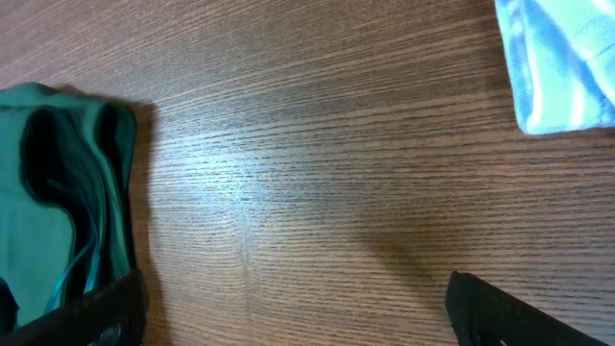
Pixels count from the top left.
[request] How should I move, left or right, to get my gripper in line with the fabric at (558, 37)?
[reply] Right.
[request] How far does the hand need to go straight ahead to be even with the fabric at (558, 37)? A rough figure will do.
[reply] Roughly 1 inch.
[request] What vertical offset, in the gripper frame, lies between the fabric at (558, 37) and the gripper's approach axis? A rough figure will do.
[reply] Up 3 inches.
